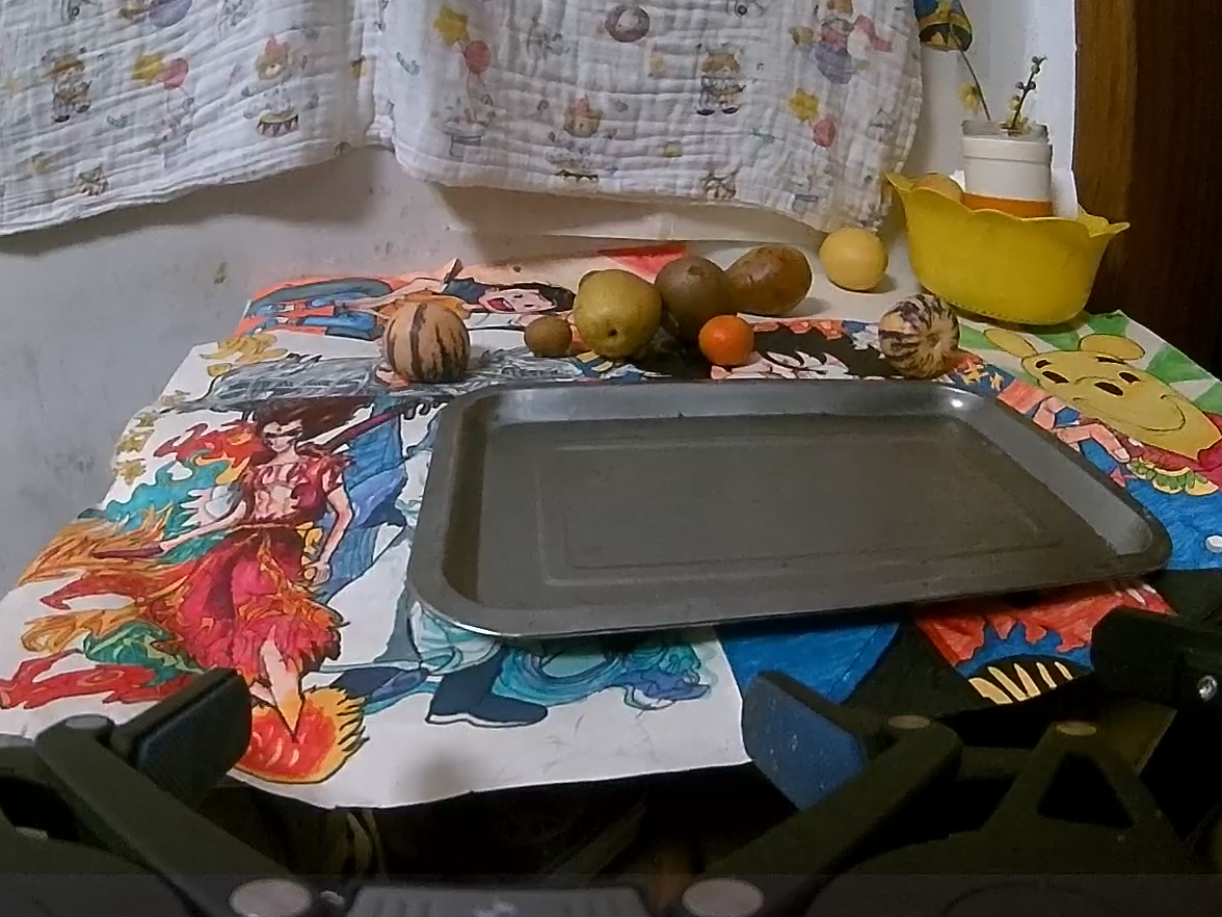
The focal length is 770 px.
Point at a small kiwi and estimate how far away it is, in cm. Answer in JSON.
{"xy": [548, 336], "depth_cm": 46.7}
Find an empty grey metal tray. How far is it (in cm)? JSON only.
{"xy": [1008, 435], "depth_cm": 33.4}
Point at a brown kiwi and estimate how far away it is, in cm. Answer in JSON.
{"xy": [691, 289], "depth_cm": 44.9}
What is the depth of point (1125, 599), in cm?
21.9
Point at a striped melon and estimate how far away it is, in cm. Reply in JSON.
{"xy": [426, 343], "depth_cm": 42.5}
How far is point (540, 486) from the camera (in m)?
0.328
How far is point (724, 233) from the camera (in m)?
0.627
